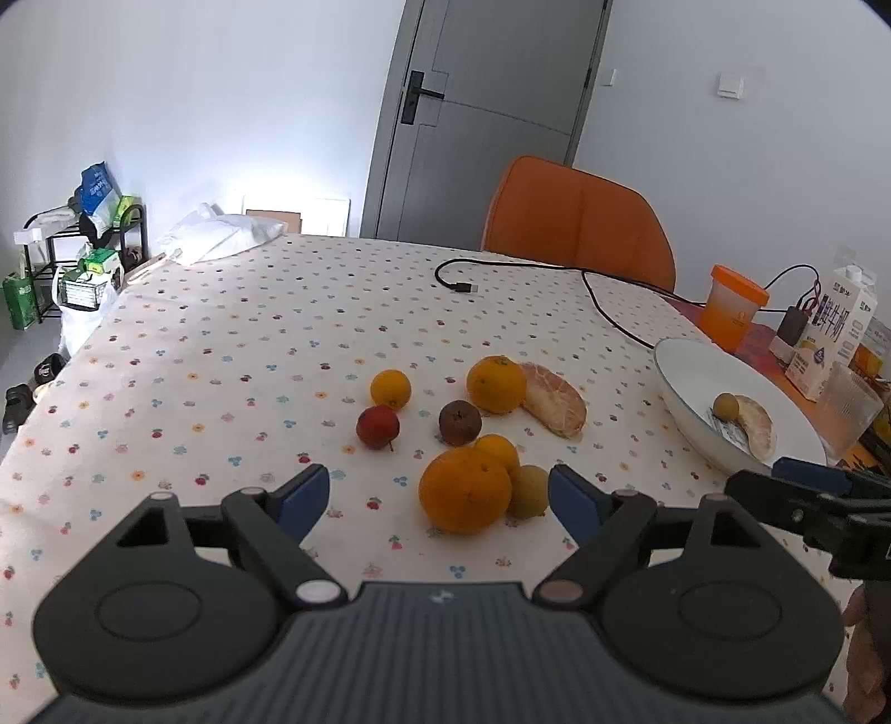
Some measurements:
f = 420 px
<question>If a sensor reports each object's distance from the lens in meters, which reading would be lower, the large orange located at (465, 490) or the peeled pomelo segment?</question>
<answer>the large orange</answer>
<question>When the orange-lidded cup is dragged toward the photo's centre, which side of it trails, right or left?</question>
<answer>right</answer>
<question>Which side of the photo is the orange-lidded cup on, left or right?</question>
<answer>right</answer>
